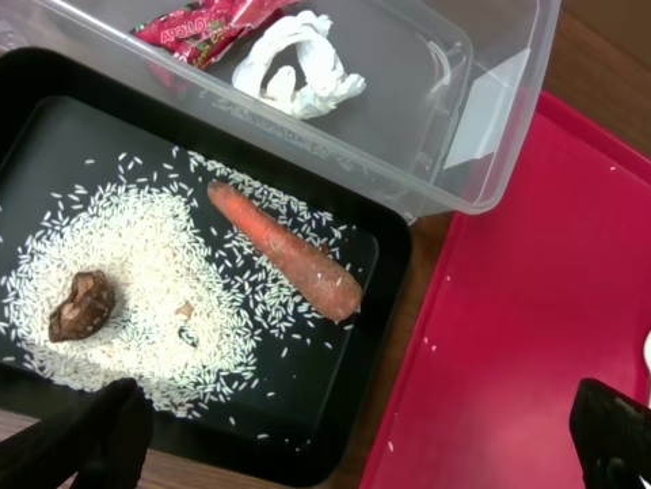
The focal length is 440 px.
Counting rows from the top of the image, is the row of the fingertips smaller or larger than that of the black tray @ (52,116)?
larger
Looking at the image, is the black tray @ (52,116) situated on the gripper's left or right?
left
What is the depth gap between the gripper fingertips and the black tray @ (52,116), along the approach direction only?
21.6 cm
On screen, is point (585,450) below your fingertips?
yes
